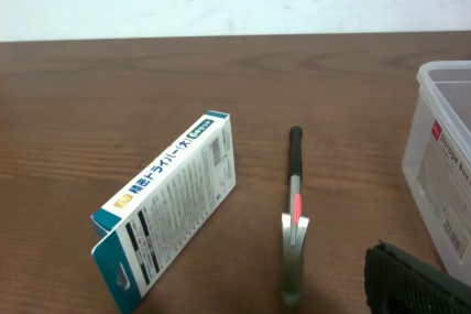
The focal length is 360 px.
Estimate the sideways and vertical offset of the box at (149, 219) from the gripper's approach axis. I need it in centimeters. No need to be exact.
left by 2 centimeters and down by 8 centimeters
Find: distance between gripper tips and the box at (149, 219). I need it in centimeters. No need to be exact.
about 14 centimeters
